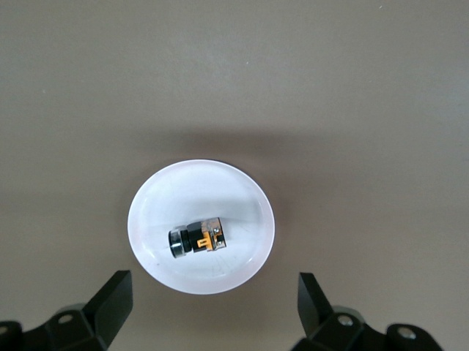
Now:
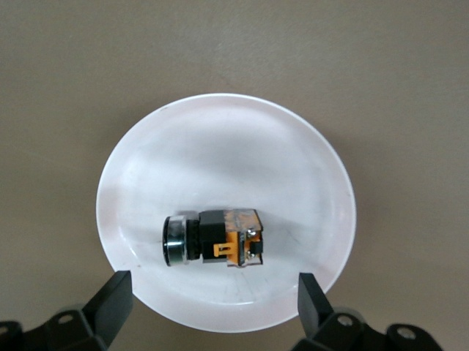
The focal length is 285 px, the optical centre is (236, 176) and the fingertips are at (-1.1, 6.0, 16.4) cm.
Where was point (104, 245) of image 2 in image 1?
[136, 255]
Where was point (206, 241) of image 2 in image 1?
[193, 240]
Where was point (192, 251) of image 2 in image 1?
[186, 247]
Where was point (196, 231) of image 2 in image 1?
[186, 236]
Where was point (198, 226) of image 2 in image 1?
[187, 233]
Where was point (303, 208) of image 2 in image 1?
[246, 211]
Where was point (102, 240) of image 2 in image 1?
[135, 252]
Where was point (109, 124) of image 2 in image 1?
[127, 186]
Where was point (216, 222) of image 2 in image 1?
[197, 229]
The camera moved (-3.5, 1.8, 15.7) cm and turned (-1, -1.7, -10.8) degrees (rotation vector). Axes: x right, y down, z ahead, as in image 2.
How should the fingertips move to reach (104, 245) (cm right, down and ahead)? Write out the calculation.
In image 1: (136, 255)
Lens distortion: small
With the camera's turn undone = (136, 255) rotated by (1, 1.7, 10.8) degrees = (133, 230)
Disparity in x = 133 - 104 = 29 px
Pixels from centre = 133 - 236 = -103 px
Depth = (focal length × move right - pixels from centre × move ahead) / disparity = (285 × (-3.5) - (-103) × 15.7) / 29 = (-997.5 - (-1617.1)) / 29 = 619.6 / 29 = 21.4 cm
Right of the camera = (x - centre x) × depth / focal length = (104 - 236) × 21.4 / 285 = -9.9 cm
Down from the camera = (y - centre y) × depth / focal length = (245 - 176) × 21.4 / 285 = 5.2 cm
From the fingertips = (right, down, depth) - fingertips = (-9.9, 5.2, 21.4) - (-1.1, 6.0, 16.4) = (-8.8, -0.8, 5.0) cm
Between the fingers? no
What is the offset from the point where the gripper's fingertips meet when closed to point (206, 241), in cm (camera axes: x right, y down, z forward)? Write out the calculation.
In image 1: (193, 240)
Lens distortion: small
With the camera's turn undone = (193, 240) rotated by (1, 1.7, 10.8) degrees = (191, 226)
Disparity in x = 191 - 206 = -15 px
Pixels from centre = 191 - 236 = -45 px
Depth = (focal length × move right - pixels from centre × move ahead) / disparity = (285 × (-3.5) - (-45) × 15.7) / (-15) = (-997.5 - (-706.5)) / (-15) = -291 / (-15) = 19.4 cm
Right of the camera = (x - centre x) × depth / focal length = (206 - 236) × 19.4 / 285 = -2.0 cm
Down from the camera = (y - centre y) × depth / focal length = (241 - 176) × 19.4 / 285 = 4.4 cm
From the fingertips = (right, down, depth) - fingertips = (-2.0, 4.4, 19.4) - (-1.1, 6.0, 16.4) = (-0.9, -1.6, 3.0) cm
Between the fingers? no
